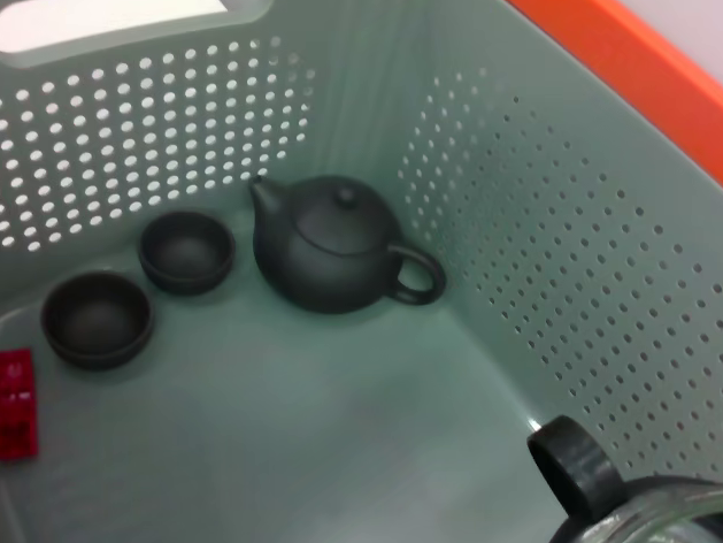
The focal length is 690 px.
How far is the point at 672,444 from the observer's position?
30.8 cm

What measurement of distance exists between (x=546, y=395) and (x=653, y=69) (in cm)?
17.6

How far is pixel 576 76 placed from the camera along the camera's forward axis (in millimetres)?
276

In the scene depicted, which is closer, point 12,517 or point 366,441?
point 12,517

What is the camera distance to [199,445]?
322 millimetres

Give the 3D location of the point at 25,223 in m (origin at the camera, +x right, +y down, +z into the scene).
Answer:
(-0.148, -0.021, 0.311)

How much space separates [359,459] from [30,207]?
7.35 inches

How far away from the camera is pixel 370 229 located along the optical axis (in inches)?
14.15

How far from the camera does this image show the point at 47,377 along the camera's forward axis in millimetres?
325

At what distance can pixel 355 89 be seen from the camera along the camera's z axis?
36.1cm

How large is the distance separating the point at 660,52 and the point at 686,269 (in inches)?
3.26

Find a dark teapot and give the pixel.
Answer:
(328, 249)

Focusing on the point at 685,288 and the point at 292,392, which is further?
the point at 292,392

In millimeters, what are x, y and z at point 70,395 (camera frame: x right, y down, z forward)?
(-133, 57, 322)

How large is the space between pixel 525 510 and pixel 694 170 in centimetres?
17.8

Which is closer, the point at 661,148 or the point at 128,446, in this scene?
the point at 661,148

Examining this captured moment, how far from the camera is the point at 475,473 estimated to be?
0.342 metres

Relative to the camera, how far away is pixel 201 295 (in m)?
0.367

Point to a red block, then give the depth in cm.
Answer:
[13,402], 30.8 cm
